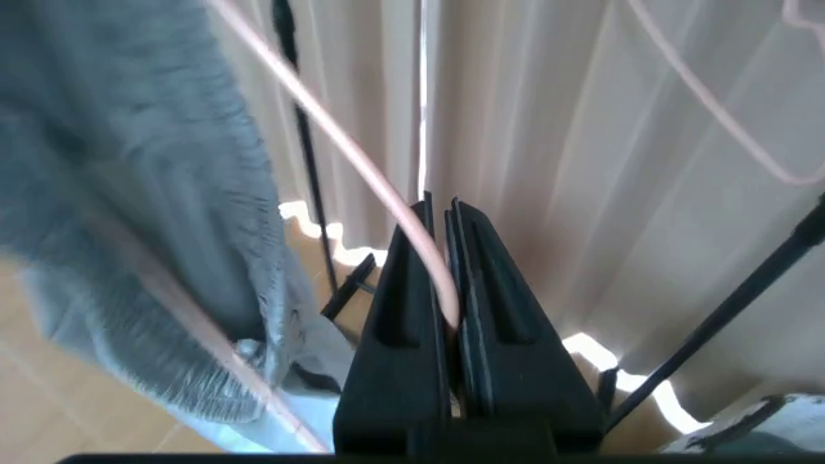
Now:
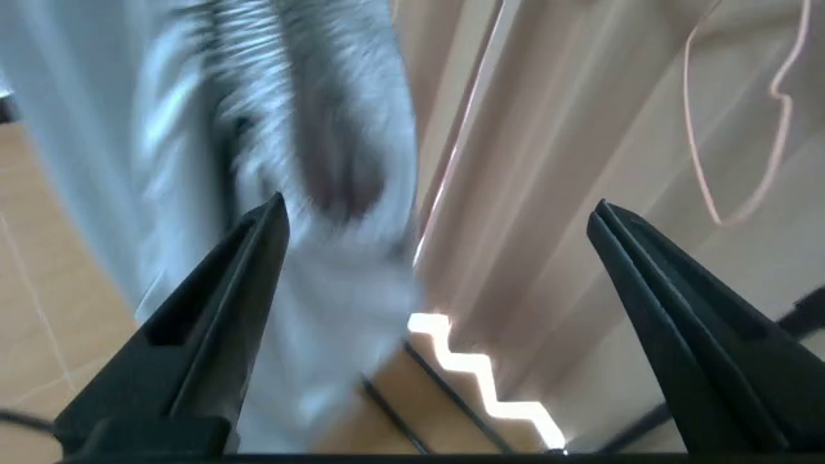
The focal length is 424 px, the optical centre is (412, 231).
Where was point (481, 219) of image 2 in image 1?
[471, 187]
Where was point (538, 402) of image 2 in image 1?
[581, 334]
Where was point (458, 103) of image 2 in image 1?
[410, 82]
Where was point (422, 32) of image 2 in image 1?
[348, 22]
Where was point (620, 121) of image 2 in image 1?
[584, 53]
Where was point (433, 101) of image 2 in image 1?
[384, 87]
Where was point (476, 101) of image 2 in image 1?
[428, 74]
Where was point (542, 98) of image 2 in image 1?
[495, 52]
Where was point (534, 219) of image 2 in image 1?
[524, 172]
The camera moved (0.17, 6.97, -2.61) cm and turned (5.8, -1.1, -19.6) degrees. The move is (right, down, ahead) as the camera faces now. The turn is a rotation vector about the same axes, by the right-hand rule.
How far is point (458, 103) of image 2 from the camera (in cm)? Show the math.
Same point in image 1: (410, 82)
Lens distortion: small
Without the rotation = (410, 82) rotated by (-5.8, 1.1, 19.6) degrees = (459, 137)
Disparity in y = 137 - 103 = 34 px
Pixels from centre = 137 - 231 = -94 px
Depth = (focal length * move down - pixels from centre * move ahead) / disparity = (424 * 6.97 - (-94) * (-2.61)) / 34 = (2955.28 - 245.34) / 34 = 2709.94 / 34 = 79.7 cm
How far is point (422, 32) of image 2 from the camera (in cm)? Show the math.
Same point in image 1: (348, 22)
Lens distortion: small
Without the rotation = (348, 22) rotated by (-5.8, 1.1, 19.6) degrees = (422, 65)
Disparity in y = 65 - 32 = 33 px
Pixels from centre = 65 - 231 = -166 px
Depth = (focal length * move down - pixels from centre * move ahead) / disparity = (424 * 6.97 - (-166) * (-2.61)) / 33 = (2955.28 - 433.26) / 33 = 2522.02 / 33 = 76.4 cm
